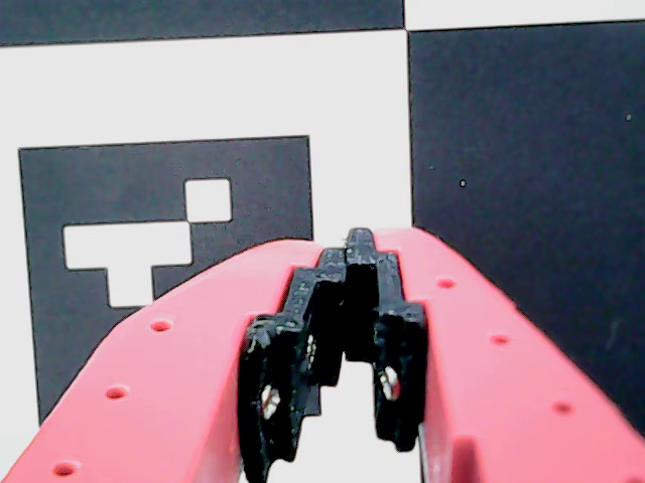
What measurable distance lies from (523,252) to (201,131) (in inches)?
1.87

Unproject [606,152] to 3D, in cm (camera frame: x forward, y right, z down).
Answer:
(9.0, 3.6, -1.2)

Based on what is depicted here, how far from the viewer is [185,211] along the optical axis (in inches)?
3.57

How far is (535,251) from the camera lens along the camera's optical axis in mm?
91

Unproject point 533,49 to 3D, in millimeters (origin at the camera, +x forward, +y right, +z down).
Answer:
(89, 26, -26)

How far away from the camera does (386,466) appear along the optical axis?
0.309 feet

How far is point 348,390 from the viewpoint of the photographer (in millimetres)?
93

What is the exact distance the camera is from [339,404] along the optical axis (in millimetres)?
93

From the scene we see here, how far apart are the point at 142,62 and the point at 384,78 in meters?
0.03

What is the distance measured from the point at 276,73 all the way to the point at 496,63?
0.099 feet

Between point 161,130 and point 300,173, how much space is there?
0.02 metres

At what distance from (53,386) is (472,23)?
78 mm

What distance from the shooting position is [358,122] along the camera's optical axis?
90 millimetres

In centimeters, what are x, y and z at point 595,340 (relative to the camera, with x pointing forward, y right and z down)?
(9.1, 3.5, 1.4)

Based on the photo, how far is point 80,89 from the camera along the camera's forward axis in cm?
9.0

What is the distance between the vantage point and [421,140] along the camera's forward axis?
0.09 meters

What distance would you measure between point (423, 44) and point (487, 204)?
0.02 m

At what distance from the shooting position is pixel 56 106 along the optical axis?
0.09 metres
